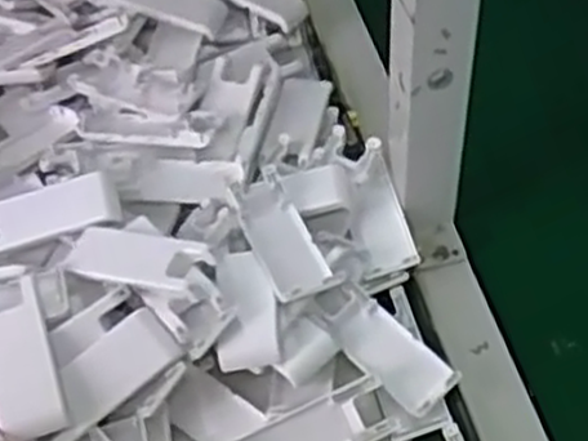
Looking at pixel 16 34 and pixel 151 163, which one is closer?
pixel 151 163

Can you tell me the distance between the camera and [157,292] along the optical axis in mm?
575

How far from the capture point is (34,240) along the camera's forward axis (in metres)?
0.633

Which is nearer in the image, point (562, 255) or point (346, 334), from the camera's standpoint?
point (346, 334)

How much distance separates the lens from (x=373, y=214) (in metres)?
0.642

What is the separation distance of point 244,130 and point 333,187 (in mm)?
87

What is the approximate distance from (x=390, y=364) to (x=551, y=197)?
221mm

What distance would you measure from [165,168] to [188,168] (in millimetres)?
16

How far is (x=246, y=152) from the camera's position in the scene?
0.678 m

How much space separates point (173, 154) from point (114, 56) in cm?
12.3

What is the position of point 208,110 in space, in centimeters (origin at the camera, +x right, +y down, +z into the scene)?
(-6.2, -8.0, 70.5)

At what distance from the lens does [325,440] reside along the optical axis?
1.843 feet

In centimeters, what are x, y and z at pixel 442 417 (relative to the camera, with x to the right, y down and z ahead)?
(9.0, 11.9, 56.2)

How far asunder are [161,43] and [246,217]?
0.193 m

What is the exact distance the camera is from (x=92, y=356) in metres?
0.564

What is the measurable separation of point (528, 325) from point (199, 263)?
0.993 ft

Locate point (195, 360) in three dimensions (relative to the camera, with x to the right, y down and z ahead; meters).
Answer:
(-0.060, 0.086, 0.579)

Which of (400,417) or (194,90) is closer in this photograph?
(400,417)

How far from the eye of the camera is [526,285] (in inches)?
29.36

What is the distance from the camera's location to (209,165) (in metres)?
0.668

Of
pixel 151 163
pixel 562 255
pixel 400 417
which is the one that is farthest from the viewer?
pixel 562 255

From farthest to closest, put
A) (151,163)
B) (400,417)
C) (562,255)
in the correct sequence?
1. (562,255)
2. (151,163)
3. (400,417)

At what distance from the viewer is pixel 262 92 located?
717 millimetres
